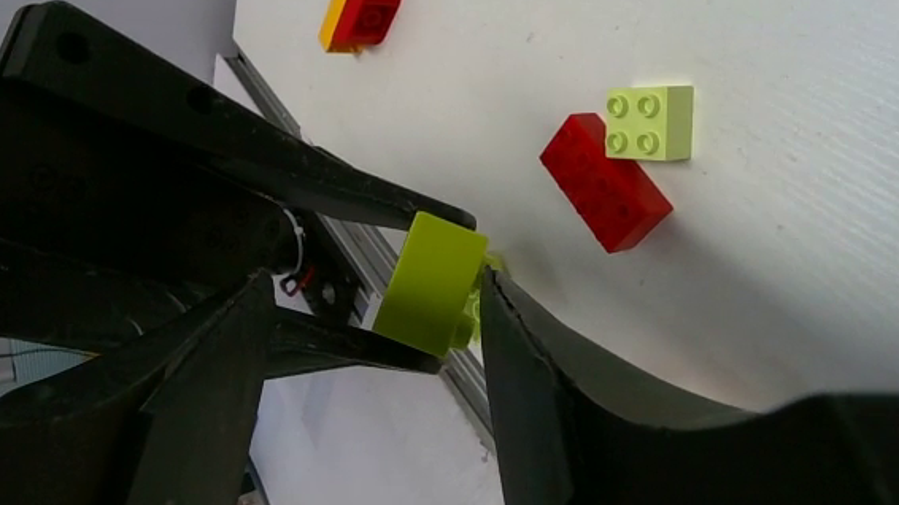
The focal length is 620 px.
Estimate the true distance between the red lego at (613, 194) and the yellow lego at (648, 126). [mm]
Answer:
36
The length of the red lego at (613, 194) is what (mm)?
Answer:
65
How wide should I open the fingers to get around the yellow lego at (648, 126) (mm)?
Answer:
35
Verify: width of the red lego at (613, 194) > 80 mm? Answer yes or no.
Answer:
No.
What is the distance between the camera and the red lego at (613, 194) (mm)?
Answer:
287
